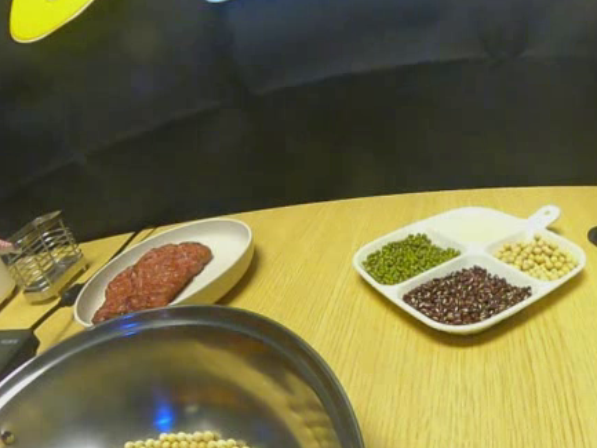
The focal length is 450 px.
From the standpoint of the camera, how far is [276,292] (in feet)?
1.312

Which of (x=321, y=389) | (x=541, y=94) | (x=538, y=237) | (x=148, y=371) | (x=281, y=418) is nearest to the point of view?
(x=321, y=389)

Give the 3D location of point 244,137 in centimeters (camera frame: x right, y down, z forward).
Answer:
(-7.9, -13.9, 61.5)

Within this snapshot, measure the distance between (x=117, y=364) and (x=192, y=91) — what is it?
0.477 m

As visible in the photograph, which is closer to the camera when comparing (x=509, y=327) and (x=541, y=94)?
(x=509, y=327)

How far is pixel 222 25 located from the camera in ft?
1.811

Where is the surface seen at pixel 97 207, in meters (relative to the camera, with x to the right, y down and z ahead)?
(-0.369, -0.054, 0.756)

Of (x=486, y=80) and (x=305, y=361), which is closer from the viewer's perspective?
(x=305, y=361)

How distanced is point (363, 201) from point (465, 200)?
130 mm

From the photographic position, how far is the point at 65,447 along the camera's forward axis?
0.225 metres

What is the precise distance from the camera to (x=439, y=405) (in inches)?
8.50

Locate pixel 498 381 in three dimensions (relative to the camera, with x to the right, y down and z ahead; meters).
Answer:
(0.113, 0.100, 0.219)

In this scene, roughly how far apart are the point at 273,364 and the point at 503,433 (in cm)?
12.4

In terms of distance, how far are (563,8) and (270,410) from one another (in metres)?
0.546

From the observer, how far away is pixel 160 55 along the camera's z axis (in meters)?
0.595

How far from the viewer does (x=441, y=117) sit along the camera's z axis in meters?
0.517

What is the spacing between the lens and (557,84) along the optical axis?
44.6 cm

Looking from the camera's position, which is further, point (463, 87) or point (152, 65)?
point (152, 65)

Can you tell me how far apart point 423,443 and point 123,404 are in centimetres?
18.3

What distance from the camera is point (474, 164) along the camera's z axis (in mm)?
524

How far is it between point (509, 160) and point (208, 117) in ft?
1.341

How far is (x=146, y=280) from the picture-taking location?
1.469 feet

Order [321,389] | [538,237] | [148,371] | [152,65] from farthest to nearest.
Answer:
1. [152,65]
2. [538,237]
3. [148,371]
4. [321,389]
